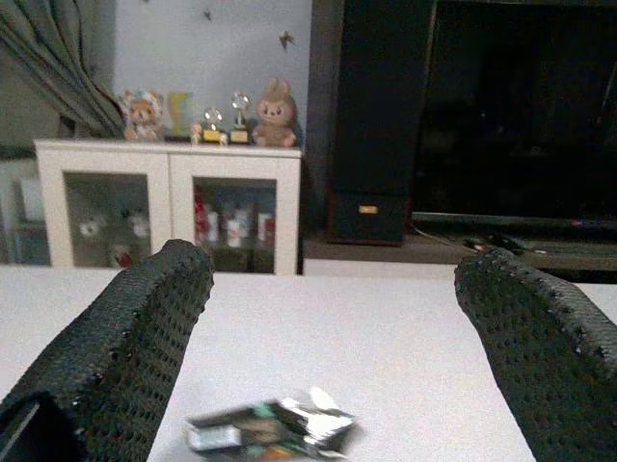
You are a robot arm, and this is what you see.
what is distance of point <198, 194> to the camera Answer: From the lens, point <198, 194> is about 105.5 cm away.
Next: point <213, 446> or point <240, 120>, which is closer to the camera? Answer: Between point <213, 446> and point <240, 120>, the one closer to the camera is point <213, 446>.
Need depth of the wrapper at <271, 427> from the camera. Answer: In camera coordinates, the wrapper at <271, 427> has a depth of 30.0 cm.
I'd like the distance from the camera to point <126, 126>. Answer: In camera coordinates, point <126, 126> has a depth of 122.1 cm.
